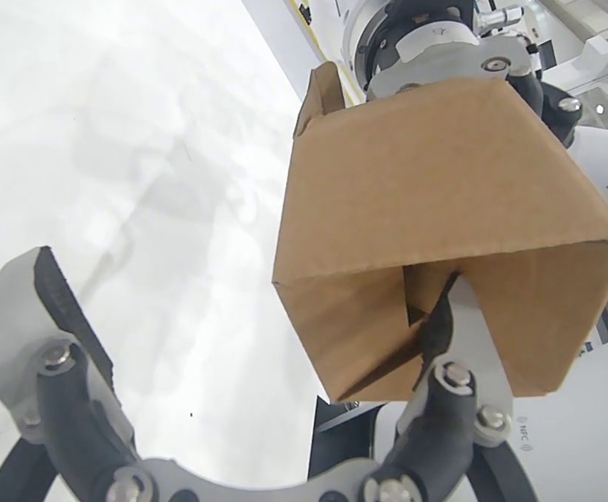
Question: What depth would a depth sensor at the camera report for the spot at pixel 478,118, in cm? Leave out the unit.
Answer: 11.5

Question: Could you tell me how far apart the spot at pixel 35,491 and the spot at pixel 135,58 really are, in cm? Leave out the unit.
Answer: 35.4

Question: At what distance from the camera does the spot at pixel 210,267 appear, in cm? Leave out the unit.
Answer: 33.4

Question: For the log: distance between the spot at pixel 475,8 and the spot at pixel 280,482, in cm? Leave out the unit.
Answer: 41.3

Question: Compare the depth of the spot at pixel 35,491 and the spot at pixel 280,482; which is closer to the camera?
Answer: spot at pixel 35,491

